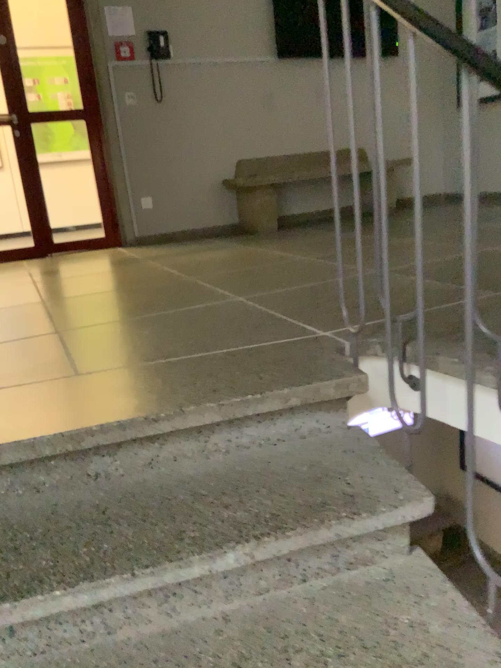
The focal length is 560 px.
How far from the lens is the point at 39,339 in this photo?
1.96 meters

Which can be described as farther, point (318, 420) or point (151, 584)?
point (318, 420)

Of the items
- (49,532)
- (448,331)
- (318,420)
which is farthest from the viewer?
(448,331)

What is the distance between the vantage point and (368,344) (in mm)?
1646

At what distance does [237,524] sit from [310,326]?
33.5 inches

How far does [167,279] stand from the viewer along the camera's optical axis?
9.53 feet

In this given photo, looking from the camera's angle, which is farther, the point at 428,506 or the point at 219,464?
the point at 219,464

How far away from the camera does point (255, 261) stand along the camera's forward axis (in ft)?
10.5

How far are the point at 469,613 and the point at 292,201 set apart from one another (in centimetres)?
407

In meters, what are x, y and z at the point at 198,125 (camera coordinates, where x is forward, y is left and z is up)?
(4.77, 0.44, 1.72)

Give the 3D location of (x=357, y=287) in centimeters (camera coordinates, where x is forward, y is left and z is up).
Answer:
(160, -31, 11)

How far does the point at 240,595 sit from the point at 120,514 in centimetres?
29

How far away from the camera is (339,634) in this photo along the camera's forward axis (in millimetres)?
1018

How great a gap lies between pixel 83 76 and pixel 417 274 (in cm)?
417

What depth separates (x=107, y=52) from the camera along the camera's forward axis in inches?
173

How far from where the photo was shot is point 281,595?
1.12 m

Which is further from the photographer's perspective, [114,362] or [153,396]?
[114,362]

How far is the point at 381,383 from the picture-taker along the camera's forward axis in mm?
1660

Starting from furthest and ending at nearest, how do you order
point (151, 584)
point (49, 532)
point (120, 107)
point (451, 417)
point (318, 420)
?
1. point (120, 107)
2. point (318, 420)
3. point (451, 417)
4. point (49, 532)
5. point (151, 584)

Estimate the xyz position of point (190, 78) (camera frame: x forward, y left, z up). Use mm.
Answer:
(4625, 487, 2056)

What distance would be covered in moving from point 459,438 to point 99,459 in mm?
796

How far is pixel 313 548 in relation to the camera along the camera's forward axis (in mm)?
1133

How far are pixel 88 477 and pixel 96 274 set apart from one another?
88.8 inches
